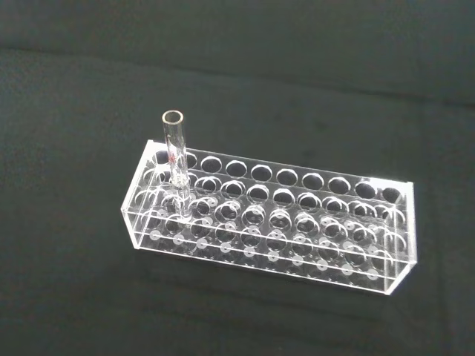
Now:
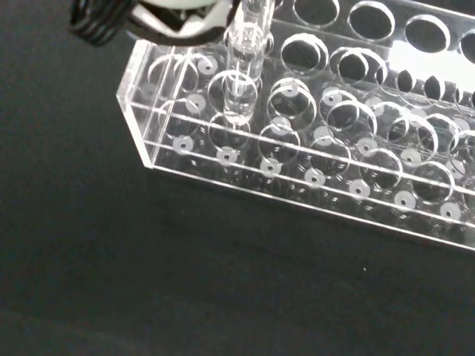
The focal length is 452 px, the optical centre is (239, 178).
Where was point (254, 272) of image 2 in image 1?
[194, 299]
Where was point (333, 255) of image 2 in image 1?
[237, 287]
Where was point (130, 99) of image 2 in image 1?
[127, 210]
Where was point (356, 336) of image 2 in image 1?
[249, 328]
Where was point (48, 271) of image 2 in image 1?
[84, 306]
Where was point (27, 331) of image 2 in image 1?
[73, 337]
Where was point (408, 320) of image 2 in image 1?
[278, 319]
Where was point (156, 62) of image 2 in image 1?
[139, 193]
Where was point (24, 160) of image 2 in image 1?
[71, 249]
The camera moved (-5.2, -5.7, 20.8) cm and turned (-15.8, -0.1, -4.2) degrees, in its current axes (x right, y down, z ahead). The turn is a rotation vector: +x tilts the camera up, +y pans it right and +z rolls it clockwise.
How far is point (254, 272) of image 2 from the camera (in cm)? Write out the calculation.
In image 1: (194, 299)
Lens distortion: small
Corrected for the turn = (194, 299) rotated by (15.8, 0.1, 4.2) degrees = (192, 168)
Disparity in y = 168 - 272 = -104 px
Pixels from centre = 168 - 178 = -10 px
Depth = (focal length * move down - pixels from centre * move ahead) / disparity = (452 * (-5.7) - (-10) * 20.8) / (-104) = (-2576.4 - (-208)) / (-104) = -2368.4 / (-104) = 22.8 cm
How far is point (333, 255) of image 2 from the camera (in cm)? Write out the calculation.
In image 1: (237, 287)
Lens distortion: small
Corrected for the turn = (237, 287) rotated by (15.8, 0.1, 4.2) degrees = (235, 160)
Disparity in x = 235 - 333 = -98 px
Pixels from centre = 235 - 239 = -4 px
Depth = (focal length * move right - pixels from centre * move ahead) / disparity = (452 * (-5.2) - (-4) * 20.8) / (-98) = (-2350.4 - (-83.2)) / (-98) = -2267.2 / (-98) = 23.1 cm
